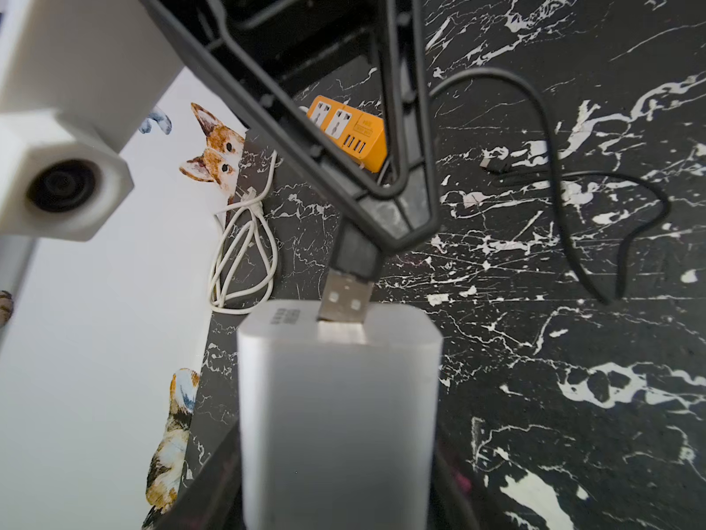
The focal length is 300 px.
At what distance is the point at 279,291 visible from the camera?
0.42m

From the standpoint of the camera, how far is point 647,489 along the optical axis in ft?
0.59

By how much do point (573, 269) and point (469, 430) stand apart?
13.7cm

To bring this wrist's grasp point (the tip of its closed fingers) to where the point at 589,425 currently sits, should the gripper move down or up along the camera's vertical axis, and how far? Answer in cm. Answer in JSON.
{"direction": "down", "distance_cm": 4.7}

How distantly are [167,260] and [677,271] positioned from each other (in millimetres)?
606

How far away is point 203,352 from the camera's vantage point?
1.737 ft

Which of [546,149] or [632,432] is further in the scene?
[546,149]

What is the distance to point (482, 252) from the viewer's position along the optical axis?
26.5 cm

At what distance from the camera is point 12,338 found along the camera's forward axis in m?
0.35

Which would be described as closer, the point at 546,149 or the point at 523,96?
the point at 546,149

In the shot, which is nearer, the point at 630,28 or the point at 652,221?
the point at 652,221

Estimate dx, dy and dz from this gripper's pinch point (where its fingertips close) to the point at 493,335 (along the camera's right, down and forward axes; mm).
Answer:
(117, 4, 148)

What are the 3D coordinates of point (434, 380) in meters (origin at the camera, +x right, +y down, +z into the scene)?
(0.018, 0.024, 0.068)

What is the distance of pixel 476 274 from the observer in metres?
0.26

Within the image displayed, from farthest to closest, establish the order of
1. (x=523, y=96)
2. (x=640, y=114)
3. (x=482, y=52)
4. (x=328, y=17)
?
1. (x=482, y=52)
2. (x=523, y=96)
3. (x=640, y=114)
4. (x=328, y=17)

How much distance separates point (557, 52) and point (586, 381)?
25.4cm

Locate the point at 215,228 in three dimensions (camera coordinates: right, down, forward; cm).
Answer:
(-27.4, -6.8, 57.3)

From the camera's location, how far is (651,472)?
0.591ft

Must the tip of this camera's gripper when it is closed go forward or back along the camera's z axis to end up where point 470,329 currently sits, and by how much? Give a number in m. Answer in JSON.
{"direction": "forward", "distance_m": 0.159}

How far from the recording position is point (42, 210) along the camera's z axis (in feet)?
0.28

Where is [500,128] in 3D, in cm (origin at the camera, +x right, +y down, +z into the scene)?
(13.5, -11.9, 28.1)

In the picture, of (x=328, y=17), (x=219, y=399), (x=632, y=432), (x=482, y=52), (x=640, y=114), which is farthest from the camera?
(x=219, y=399)

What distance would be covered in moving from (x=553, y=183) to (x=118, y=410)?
602 millimetres

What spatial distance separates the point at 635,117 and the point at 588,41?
81mm

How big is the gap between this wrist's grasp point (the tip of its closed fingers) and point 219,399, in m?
0.43

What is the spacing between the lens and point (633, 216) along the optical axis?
211mm

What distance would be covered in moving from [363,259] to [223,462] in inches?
2.34
